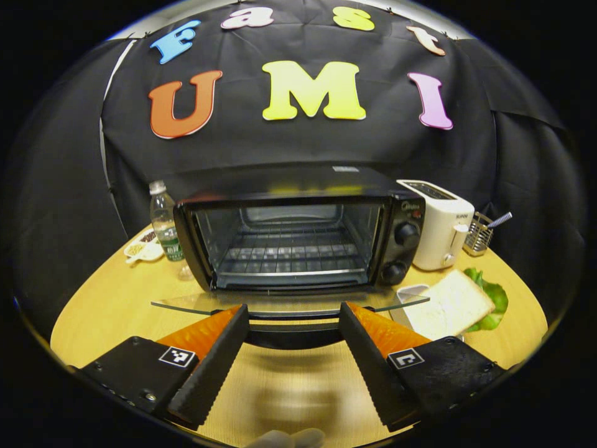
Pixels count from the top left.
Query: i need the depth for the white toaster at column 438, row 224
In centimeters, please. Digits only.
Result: 27.0
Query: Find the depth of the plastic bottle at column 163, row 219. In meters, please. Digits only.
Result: 0.281
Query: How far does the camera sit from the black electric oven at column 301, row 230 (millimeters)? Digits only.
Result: 424
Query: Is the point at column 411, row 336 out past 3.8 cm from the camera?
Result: yep
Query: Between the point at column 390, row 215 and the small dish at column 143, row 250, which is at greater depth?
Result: small dish at column 143, row 250
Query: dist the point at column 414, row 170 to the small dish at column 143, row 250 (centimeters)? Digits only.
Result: 88.4
